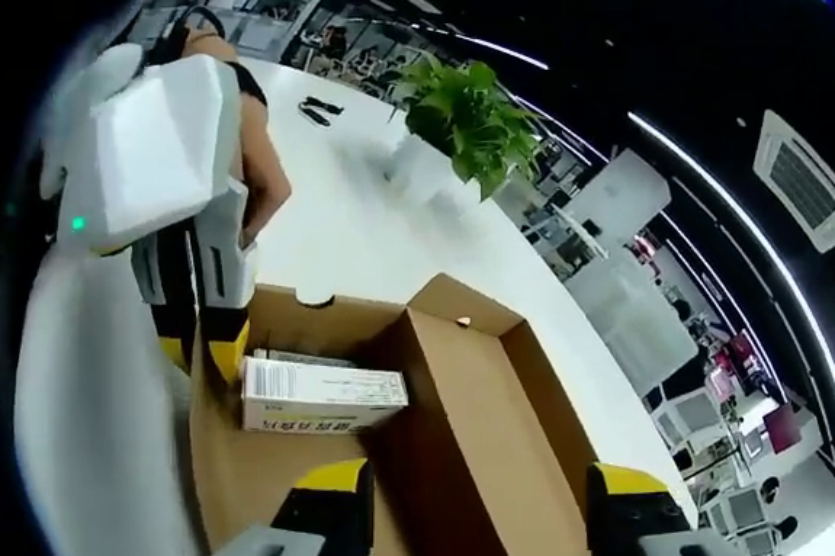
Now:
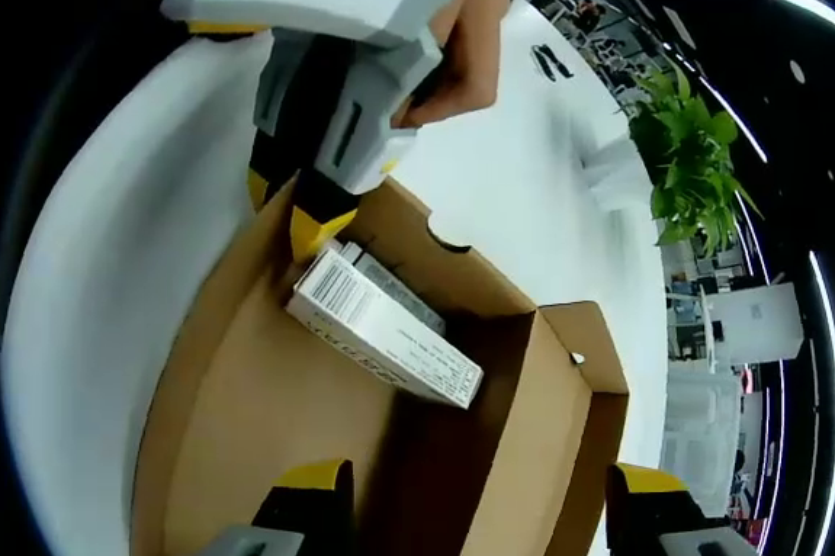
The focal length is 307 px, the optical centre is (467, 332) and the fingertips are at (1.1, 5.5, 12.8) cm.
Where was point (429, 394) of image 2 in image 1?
[374, 414]
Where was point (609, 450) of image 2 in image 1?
[540, 365]
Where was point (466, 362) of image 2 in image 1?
[384, 374]
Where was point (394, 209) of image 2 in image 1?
[270, 304]
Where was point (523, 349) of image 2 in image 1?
[416, 340]
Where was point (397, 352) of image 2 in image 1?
[333, 395]
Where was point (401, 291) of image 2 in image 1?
[308, 359]
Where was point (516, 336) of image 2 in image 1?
[405, 335]
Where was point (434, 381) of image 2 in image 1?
[371, 400]
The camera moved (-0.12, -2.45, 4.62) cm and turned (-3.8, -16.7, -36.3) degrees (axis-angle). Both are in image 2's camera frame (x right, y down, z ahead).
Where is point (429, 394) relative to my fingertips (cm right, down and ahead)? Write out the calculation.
Match in image 1: (374, 414)
Lens distortion: small
Corrected for the turn = (374, 414) rotated by (3.8, 16.7, 36.3) degrees = (439, 350)
Shift in y = 350 - 394 = -44 px
Pixels from centre = 350 - 332 = 18 px
Depth = (focal length * move down - pixels from centre * move ahead) / shift = (307 * (-2.45) - 18 * 4.62) / (-44) = (-752.15 - 83.16) / (-44) = -835.31 / (-44) = 19.0 cm
Right of the camera = (x - centre x) * depth / focal length = (429 - 467) * 19.0 / 307 = -2.4 cm
Down from the camera = (y - centre y) * depth / focal length = (394 - 332) * 19.0 / 307 = 3.8 cm
From the fingertips = (right, down, depth) - fingertips = (-2.4, 3.8, 19.0) - (1.1, 5.5, 12.8) = (-3.5, -1.7, 6.2) cm
Between the fingers? no
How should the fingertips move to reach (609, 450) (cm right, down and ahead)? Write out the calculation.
Match in image 1: (540, 365)
Lens distortion: too large to triangulate
Depth by eye ~ 25.6 cm
Right of the camera ~ 13.6 cm
Down from the camera ~ 11.4 cm
From the fingertips = (right, down, depth) - fingertips = (13.6, 11.4, 25.6) - (1.1, 5.5, 12.8) = (12.5, 5.9, 12.8) cm
Between the fingers? no
